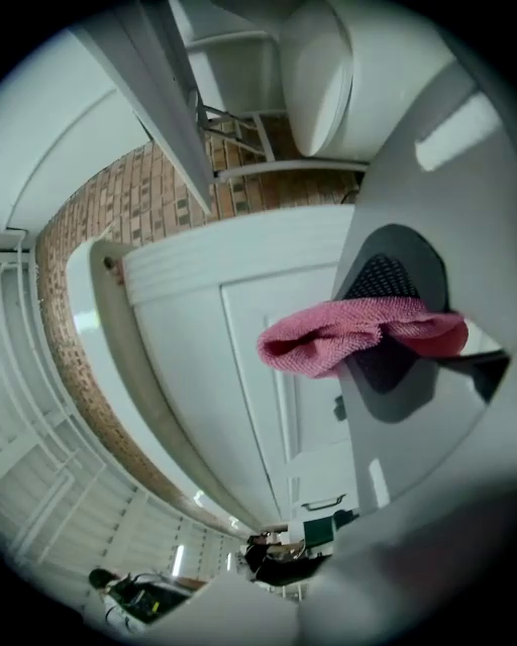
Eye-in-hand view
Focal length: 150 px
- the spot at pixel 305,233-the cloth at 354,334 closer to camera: The cloth at 354,334
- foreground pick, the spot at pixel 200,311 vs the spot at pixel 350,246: The spot at pixel 350,246
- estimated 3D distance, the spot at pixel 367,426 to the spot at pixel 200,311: 13.2 cm
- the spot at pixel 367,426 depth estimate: 4.5 cm
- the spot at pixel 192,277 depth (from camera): 11.8 cm
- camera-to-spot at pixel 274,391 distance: 14.0 cm
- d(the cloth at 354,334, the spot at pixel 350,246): 4.6 cm
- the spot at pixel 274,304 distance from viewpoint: 12.3 cm
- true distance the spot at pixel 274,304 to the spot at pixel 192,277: 7.1 cm
